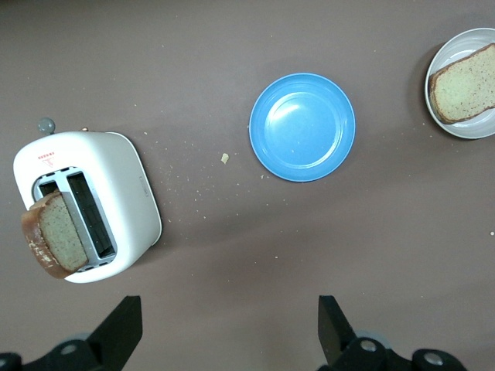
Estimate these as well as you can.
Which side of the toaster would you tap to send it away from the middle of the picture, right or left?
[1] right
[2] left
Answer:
[1]
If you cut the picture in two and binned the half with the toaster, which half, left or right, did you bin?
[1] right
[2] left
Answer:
[2]
